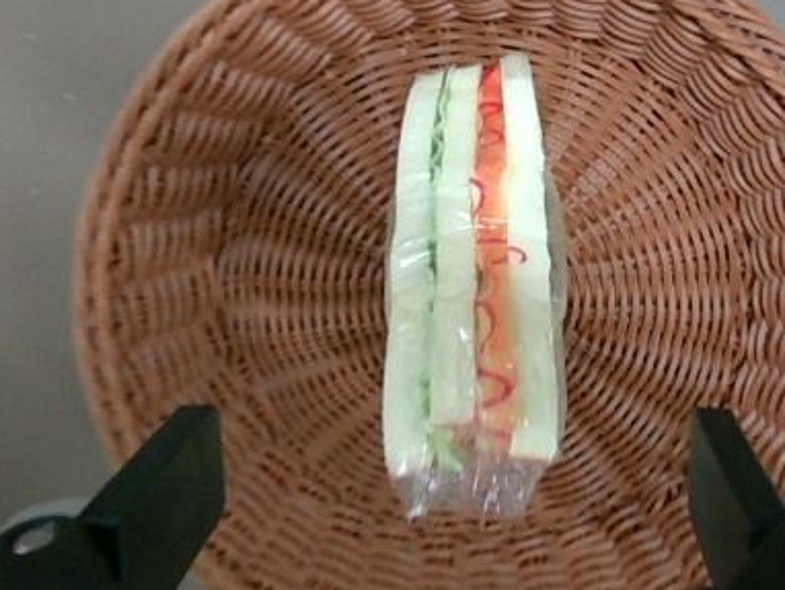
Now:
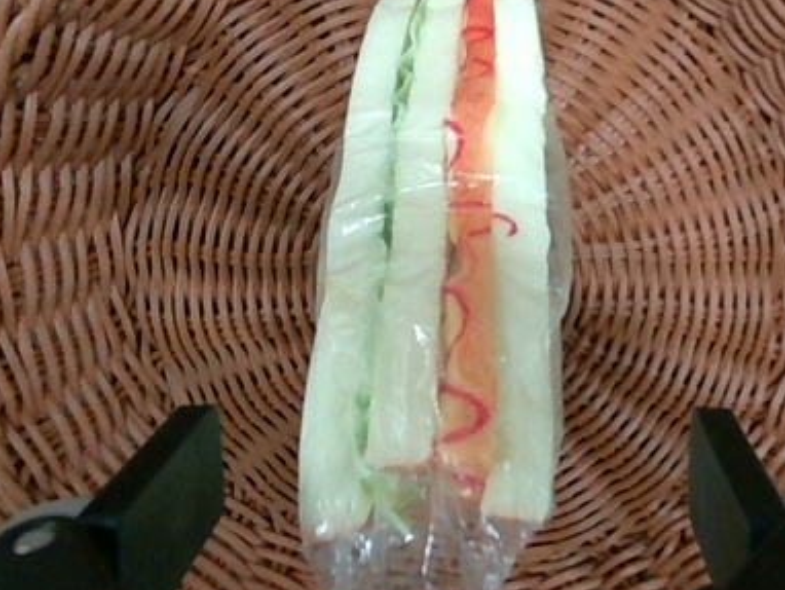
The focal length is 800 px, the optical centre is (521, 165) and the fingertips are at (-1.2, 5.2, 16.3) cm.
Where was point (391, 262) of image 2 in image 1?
[438, 285]
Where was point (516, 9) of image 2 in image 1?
[519, 89]
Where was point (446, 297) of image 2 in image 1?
[478, 308]
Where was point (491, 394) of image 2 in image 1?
[513, 374]
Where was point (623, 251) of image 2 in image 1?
[610, 268]
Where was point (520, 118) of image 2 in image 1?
[525, 174]
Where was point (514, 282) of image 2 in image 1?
[526, 295]
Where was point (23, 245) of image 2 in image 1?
[147, 282]
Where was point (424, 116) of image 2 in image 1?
[454, 176]
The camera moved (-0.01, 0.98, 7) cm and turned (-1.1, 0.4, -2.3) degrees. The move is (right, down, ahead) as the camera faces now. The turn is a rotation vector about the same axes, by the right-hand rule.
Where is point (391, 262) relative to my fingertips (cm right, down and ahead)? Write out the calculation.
In image 1: (438, 285)
Lens distortion: small
With the camera's turn undone = (438, 285) rotated by (1.1, -0.4, 2.3) degrees = (428, 266)
Disparity in x = 428 - 391 = 37 px
Pixels from centre = 428 - 521 = -93 px
Depth = (focal length · move right - pixels from centre · move ahead) / disparity = (800 · (-0.01) - (-93) · 7) / 37 = (-8 - (-651)) / 37 = 643 / 37 = 17.4 cm
Right of the camera = (x - centre x) · depth / focal length = (391 - 521) · 17.4 / 800 = -2.8 cm
Down from the camera = (y - centre y) · depth / focal length = (262 - 165) · 17.4 / 800 = 2.1 cm
Offset = (right, down, depth) - fingertips = (-2.8, 2.1, 17.4) - (-1.2, 5.2, 16.3) = (-1.6, -3.1, 1.1) cm
If I closed now, would that point be between the fingertips? no
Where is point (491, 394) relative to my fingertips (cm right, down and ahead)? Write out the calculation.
In image 1: (513, 374)
Lens distortion: small
With the camera's turn undone = (513, 374) rotated by (1.1, -0.4, 2.3) degrees = (499, 357)
Disparity in y = 357 - 394 = -37 px
Pixels from centre = 357 - 165 = 192 px
Depth = (focal length · move down - pixels from centre · move ahead) / disparity = (800 · 0.98 - 192 · 7) / (-37) = (784 - 1344) / (-37) = -560 / (-37) = 15.1 cm
Right of the camera = (x - centre x) · depth / focal length = (491 - 521) · 15.1 / 800 = -0.6 cm
Down from the camera = (y - centre y) · depth / focal length = (394 - 165) · 15.1 / 800 = 4.3 cm
Offset = (right, down, depth) - fingertips = (-0.6, 4.3, 15.1) - (-1.2, 5.2, 16.3) = (0.6, -0.9, -1.2) cm
If I closed now, would that point be between the fingertips? maybe
